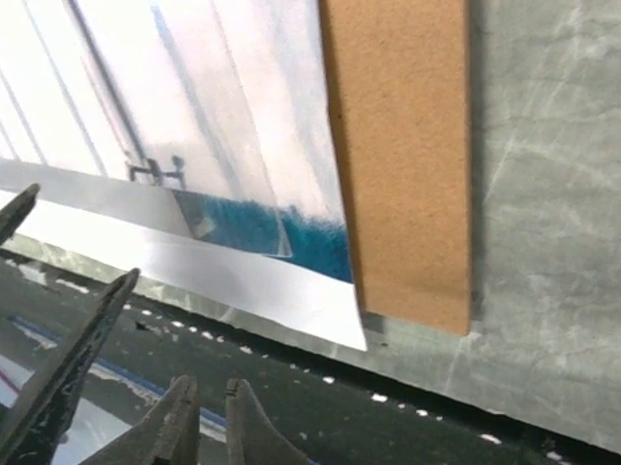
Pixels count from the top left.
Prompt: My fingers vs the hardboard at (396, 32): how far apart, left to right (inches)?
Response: right 1.5

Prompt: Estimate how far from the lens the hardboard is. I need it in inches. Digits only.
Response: 4.6

